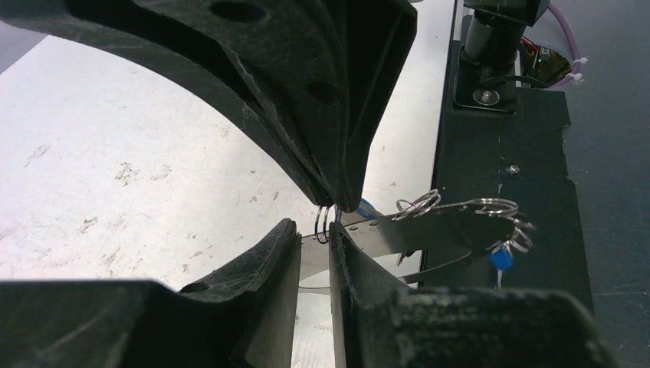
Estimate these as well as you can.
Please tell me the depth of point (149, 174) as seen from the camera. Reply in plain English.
The image puts point (149, 174) at a depth of 391 mm.
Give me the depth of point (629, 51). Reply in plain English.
The camera depth at point (629, 51) is 429 mm.
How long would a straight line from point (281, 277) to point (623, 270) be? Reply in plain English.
The actual distance between point (281, 277) and point (623, 270) is close to 329 mm.
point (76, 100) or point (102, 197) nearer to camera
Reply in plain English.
Between point (76, 100) and point (102, 197), the lens is nearest to point (102, 197).
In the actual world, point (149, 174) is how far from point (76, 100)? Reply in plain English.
The segment joining point (149, 174) and point (76, 100) has a length of 216 mm.
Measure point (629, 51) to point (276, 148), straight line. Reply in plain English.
A straight line from point (629, 51) to point (276, 148) would be 551 mm long.
